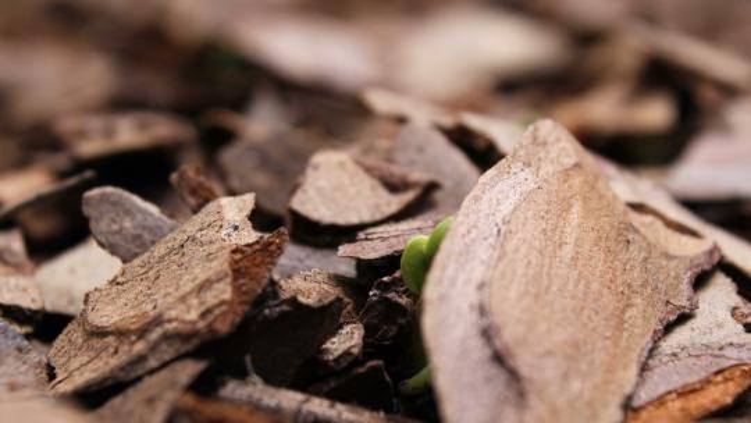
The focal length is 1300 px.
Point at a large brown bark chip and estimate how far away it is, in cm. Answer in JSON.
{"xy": [168, 298], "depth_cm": 20.4}
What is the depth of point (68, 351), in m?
0.213
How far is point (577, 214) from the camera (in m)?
0.222
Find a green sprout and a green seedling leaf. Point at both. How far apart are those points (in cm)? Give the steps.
Green sprout: at (416, 284), depth ≈ 21.2 cm
Green seedling leaf: at (415, 263), depth ≈ 21.2 cm
Difference across the image ≈ 0.3 cm
Depth difference = 21.2 - 21.2 = 0.0 cm
Total distance = √(difference across the image² + depth difference²) = √(0.3² + 0.0²) = 0.3 cm
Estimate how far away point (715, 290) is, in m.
0.238
